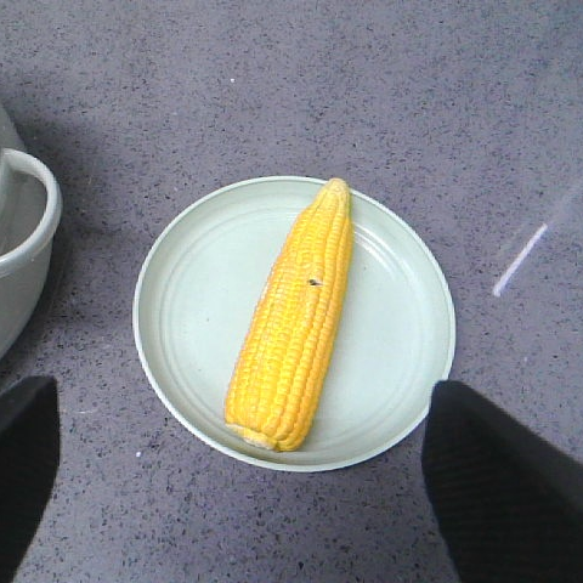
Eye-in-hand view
- Tell me the x, y and z of the corn as seen from the camera, in centimetres, with x right, y down, z forward.
= [1.5, 6.0, 32.3]
